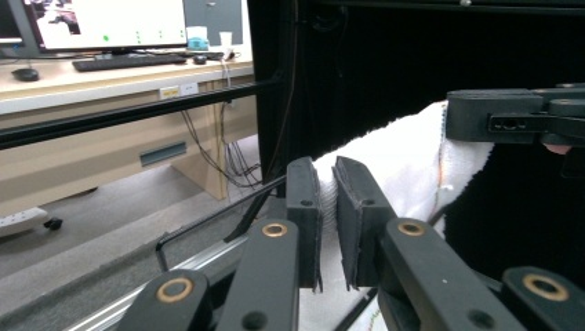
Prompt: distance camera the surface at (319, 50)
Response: 49.5 inches

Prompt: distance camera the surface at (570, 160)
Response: 6.3 inches

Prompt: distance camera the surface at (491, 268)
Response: 44.8 inches

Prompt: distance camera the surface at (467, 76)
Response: 37.5 inches

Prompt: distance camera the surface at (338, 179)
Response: 3.8 inches

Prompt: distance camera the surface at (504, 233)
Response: 41.3 inches

